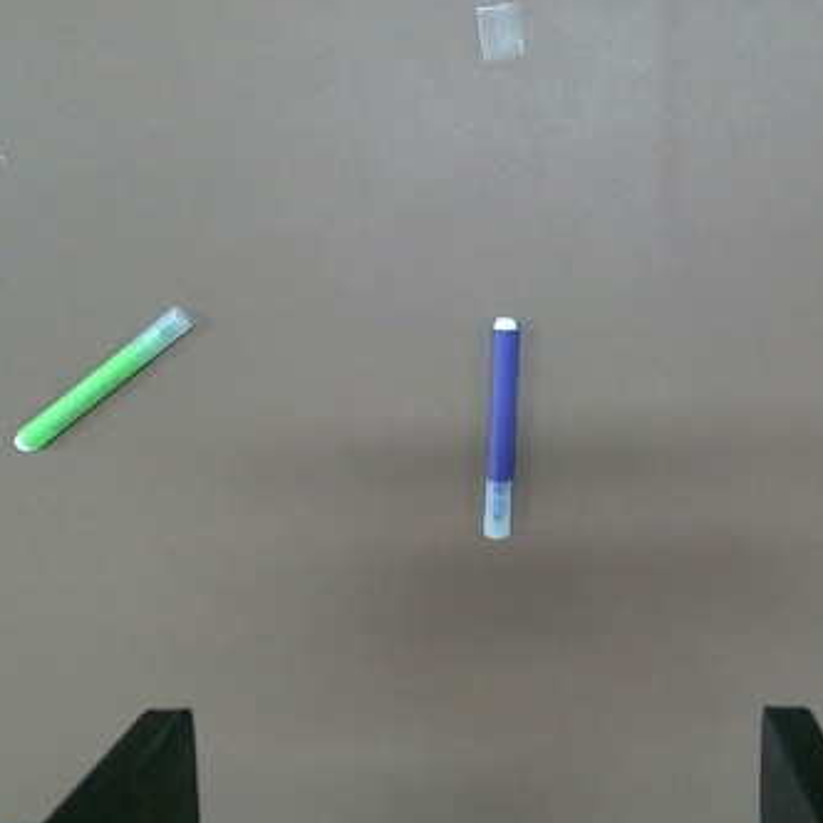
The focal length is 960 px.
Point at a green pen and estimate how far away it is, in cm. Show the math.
Location: (172, 325)
Endpoints: (21, 447), (185, 315)
Apparent span = sqrt((185 - 21)^2 + (447 - 315)^2) = 211 px
Actual span: about 13.1 cm
Depth = focal length * actual span / apparent span = 960 * 13.1 / 211 = 59.6 cm
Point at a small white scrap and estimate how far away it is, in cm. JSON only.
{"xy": [497, 21], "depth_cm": 54.0}
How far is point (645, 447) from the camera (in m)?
0.572
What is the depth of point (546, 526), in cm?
58.2
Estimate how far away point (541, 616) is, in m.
0.591
